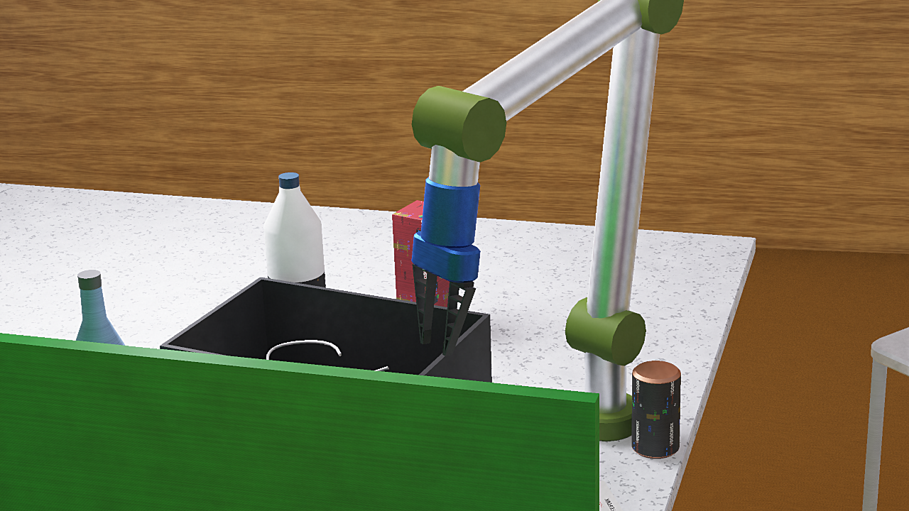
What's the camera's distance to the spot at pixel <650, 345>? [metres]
2.56

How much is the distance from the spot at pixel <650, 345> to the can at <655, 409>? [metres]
0.38

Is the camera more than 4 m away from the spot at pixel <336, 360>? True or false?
False

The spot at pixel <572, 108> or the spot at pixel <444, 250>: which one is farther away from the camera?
spot at pixel <572, 108>

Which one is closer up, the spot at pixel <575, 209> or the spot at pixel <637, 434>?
spot at pixel <637, 434>

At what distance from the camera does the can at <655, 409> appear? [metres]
2.19

